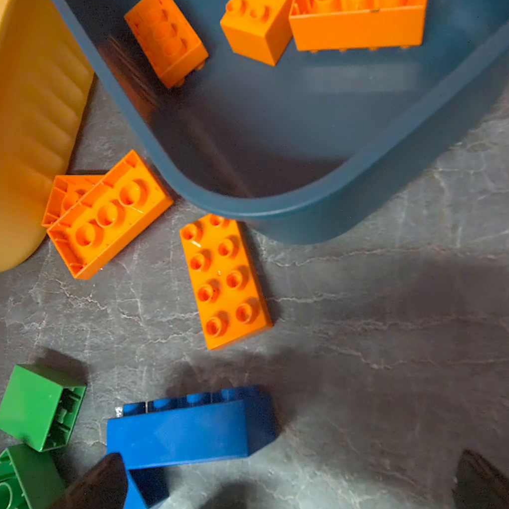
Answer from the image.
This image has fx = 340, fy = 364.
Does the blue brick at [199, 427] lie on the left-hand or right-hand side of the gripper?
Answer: Left
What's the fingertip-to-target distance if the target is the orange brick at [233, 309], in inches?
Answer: 3.1 inches
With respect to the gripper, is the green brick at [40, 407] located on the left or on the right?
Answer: Left
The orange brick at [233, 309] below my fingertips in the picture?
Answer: No
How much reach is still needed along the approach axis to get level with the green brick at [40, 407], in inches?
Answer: 2.7 inches
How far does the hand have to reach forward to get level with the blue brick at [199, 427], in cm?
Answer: 3.1 centimetres
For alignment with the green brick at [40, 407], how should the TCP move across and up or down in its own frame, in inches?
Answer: 4.9 inches to the left / 1.8 inches down
